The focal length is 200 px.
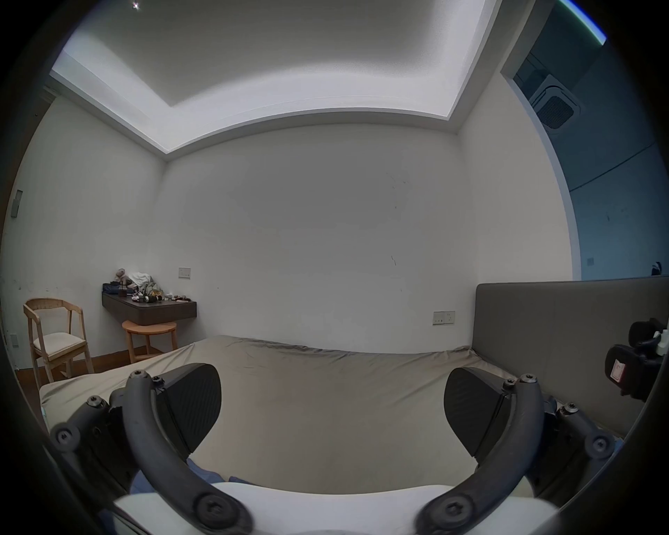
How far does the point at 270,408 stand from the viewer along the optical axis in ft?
1.998

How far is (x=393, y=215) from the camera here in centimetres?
135.8

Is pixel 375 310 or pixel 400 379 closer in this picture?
pixel 400 379

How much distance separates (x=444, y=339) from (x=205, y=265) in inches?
79.25

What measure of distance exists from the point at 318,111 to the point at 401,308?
1.721 meters

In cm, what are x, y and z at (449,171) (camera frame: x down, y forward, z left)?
(-79.9, 133.5, -94.8)

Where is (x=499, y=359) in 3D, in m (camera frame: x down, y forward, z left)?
(0.537, 0.817, -0.967)

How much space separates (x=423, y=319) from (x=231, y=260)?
1.523m

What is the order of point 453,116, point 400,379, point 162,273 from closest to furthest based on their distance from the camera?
1. point 400,379
2. point 453,116
3. point 162,273

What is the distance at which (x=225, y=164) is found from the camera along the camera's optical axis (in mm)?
1556

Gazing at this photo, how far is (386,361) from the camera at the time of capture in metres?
1.139

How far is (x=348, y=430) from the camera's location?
1.691 ft

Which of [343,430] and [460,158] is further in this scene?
[460,158]

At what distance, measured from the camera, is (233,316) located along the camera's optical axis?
142.2cm

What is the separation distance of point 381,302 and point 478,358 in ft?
2.637

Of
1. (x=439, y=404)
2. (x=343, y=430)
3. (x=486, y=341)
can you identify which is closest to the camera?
(x=343, y=430)

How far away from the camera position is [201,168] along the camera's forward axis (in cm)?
159.5

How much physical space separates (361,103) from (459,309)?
1921mm

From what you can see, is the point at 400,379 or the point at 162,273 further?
the point at 162,273

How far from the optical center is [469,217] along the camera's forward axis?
129.0cm

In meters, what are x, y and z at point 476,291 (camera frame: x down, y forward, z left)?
(0.165, 1.198, -1.028)

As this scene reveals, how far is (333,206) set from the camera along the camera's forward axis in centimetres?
140.7

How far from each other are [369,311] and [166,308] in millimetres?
1523
